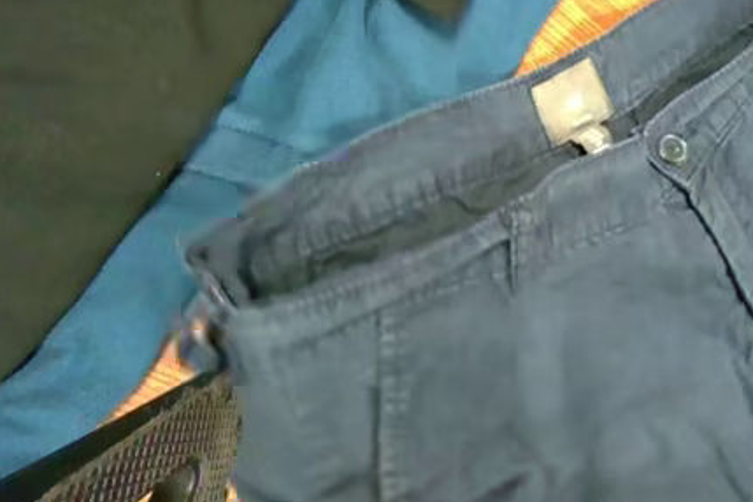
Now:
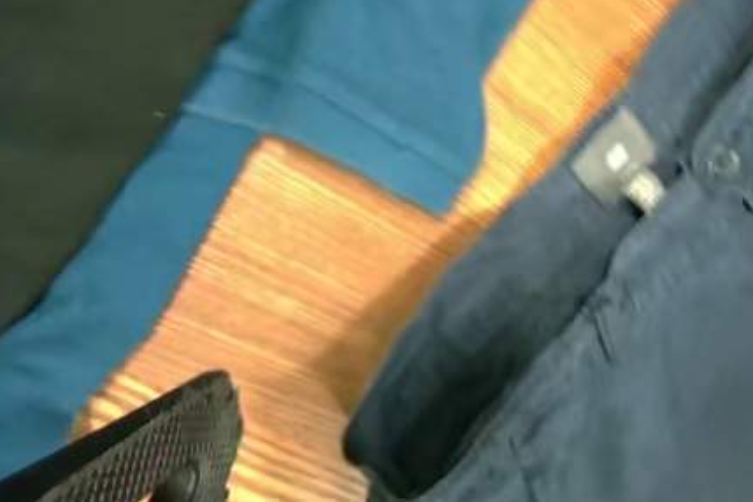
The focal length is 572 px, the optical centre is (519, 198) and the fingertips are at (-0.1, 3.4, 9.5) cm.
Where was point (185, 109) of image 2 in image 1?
[184, 167]
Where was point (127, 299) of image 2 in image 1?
[117, 353]
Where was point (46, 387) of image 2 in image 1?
[33, 439]
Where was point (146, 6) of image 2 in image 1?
[150, 70]
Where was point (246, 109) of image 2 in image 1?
[241, 166]
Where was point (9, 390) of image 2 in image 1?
out of view
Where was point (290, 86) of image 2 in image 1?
[282, 146]
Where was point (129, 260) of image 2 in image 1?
[121, 313]
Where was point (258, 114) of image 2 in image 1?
[253, 171]
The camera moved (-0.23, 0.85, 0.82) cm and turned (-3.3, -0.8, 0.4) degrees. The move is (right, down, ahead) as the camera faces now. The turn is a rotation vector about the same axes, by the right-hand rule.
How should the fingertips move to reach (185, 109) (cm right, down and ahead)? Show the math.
In image 1: (184, 167)
Lens distortion: small
With the camera's turn undone = (184, 167) rotated by (3.3, 0.8, -0.4) degrees = (193, 137)
Disparity in y = 137 - 109 = 28 px
Pixels from centre = 137 - 198 = -61 px
Depth = (focal length × move down - pixels from centre × move ahead) / disparity = (572 × 0.85 - (-61) × 0.82) / 28 = (486.2 - (-50.02)) / 28 = 536.22 / 28 = 19.2 cm
Right of the camera ≈ -11.4 cm
Down from the camera ≈ -3.0 cm
From the fingertips = (right, down, depth) - fingertips = (-11.4, -3.0, 19.2) - (-0.1, 3.4, 9.5) = (-11.3, -6.4, 9.7) cm
Is that point where the fingertips would close? no
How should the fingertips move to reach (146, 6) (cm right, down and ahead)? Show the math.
In image 1: (150, 70)
Lens distortion: small
With the camera's turn undone = (150, 70) rotated by (3.3, 0.8, -0.4) degrees = (155, 39)
Disparity in y = 39 - 6 = 33 px
Pixels from centre = 39 - 198 = -159 px
Depth = (focal length × move down - pixels from centre × move ahead) / disparity = (572 × 0.85 - (-159) × 0.82) / 33 = (486.2 - (-130.38)) / 33 = 616.58 / 33 = 18.7 cm
Right of the camera ≈ -12.4 cm
Down from the camera ≈ -6.4 cm
From the fingertips = (right, down, depth) - fingertips = (-12.4, -6.4, 18.7) - (-0.1, 3.4, 9.5) = (-12.3, -9.8, 9.2) cm
Is that point where the fingertips would close? no
